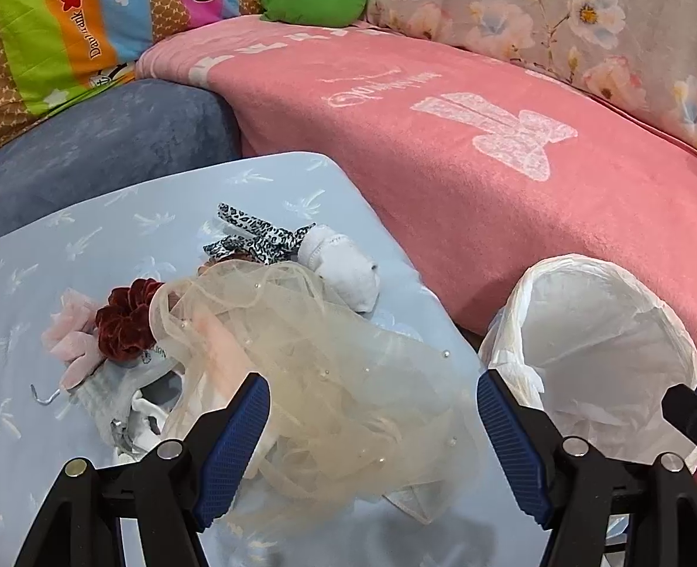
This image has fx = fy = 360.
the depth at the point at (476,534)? 16.9 centimeters
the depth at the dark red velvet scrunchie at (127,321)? 21.7 centimeters
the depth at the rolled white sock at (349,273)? 25.2 centimeters
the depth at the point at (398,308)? 28.6 centimeters
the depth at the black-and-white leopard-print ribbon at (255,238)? 29.9 centimeters
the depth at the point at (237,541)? 16.1 centimeters
